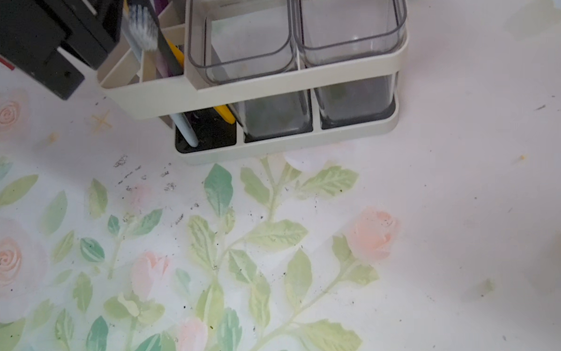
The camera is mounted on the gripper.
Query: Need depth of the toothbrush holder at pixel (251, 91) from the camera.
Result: 254 millimeters.
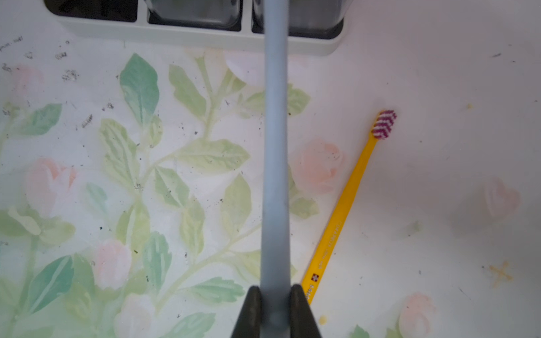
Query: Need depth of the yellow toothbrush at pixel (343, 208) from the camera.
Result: 195 millimeters.
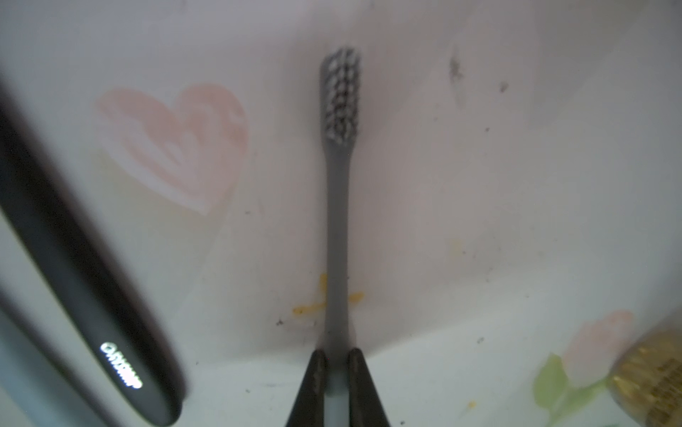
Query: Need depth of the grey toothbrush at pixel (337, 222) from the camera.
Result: 80 millimeters.
